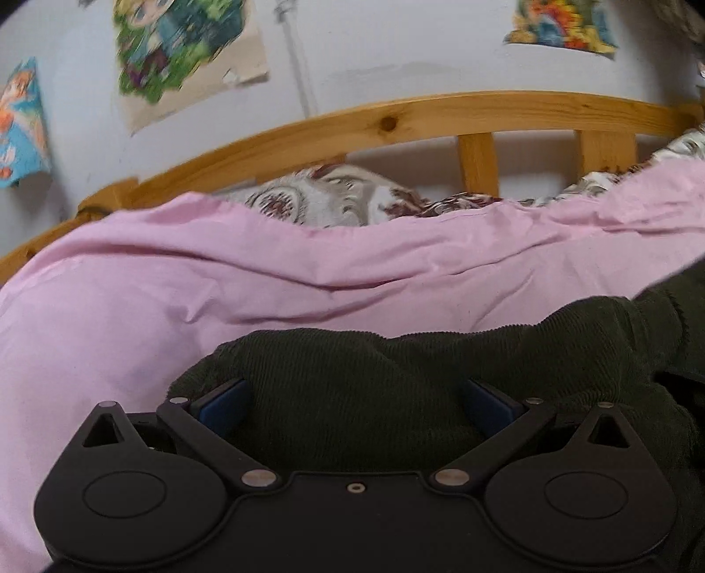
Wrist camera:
what depth is the dark green corduroy garment at <396, 396> at
If it isn't there, say NOT_FOUND.
=> 13.0 cm.
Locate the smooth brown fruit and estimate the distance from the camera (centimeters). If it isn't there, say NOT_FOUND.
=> NOT_FOUND
Check which of the pink sheet at <176, 273> and the spot at pixel <387, 173> is farther from the camera. If it isn't there, say NOT_FOUND.
=> The spot at pixel <387, 173>.
